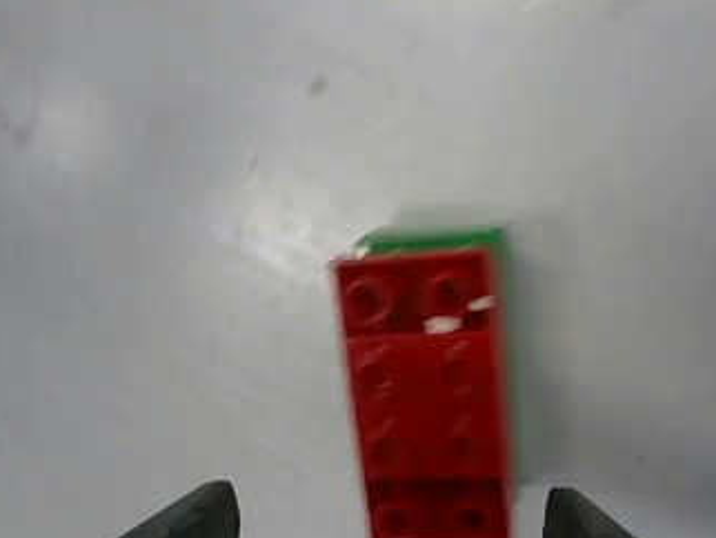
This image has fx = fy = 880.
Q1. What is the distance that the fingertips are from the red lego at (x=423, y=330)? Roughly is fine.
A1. Roughly 2 in

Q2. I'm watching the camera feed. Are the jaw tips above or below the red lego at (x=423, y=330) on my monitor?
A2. Below

